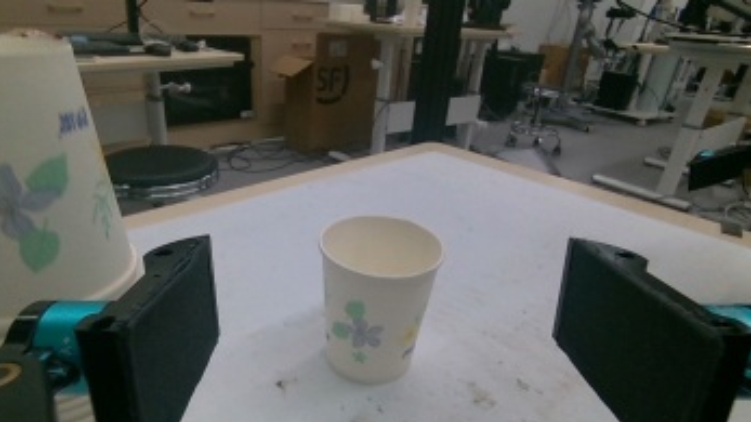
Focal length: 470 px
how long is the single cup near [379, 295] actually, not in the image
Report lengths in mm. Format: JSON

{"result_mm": 98}

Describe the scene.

A paper cup with a floral print stands on a white-topped table between two black gripper fingers. Another upside-down paper cup or stack of cups is close by on the left. Behind the table is a cluttered room with desks, stools, cables and a cardboard box.

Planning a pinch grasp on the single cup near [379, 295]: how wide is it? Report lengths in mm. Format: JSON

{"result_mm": 55}

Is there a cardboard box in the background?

Yes, a brown one.

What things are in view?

Paper cups, gripper fingers, table, stools, desks, cardboard box, cables.

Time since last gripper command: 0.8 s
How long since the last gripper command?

It has been 0.8 s since the last gripper command.

